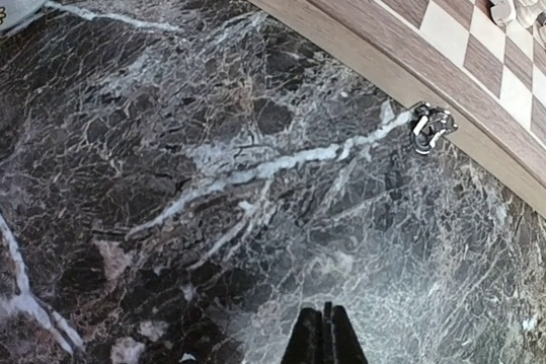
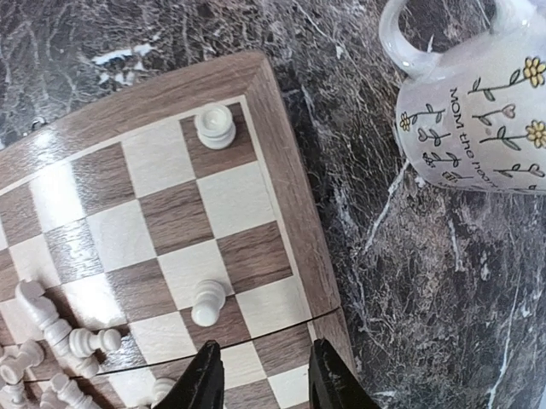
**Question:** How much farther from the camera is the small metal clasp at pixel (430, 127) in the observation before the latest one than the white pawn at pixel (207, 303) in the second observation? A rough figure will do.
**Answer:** 5 centimeters

